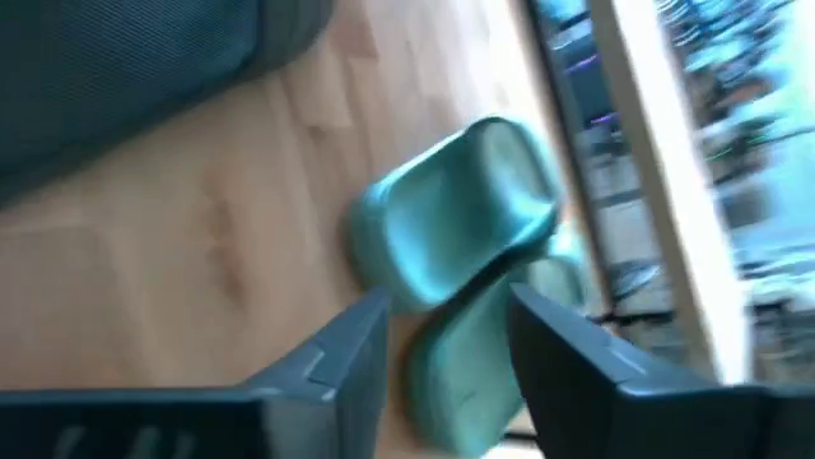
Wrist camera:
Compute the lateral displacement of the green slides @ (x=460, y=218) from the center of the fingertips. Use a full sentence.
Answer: The sideways correction needed to align the end effector with the green slides @ (x=460, y=218) is 2.3cm right.
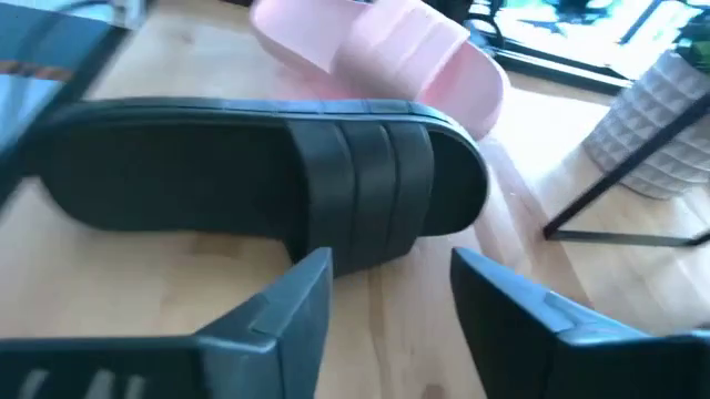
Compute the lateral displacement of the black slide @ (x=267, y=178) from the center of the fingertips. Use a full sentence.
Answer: The sideways correction needed to align the end effector with the black slide @ (x=267, y=178) is 6.4cm left.
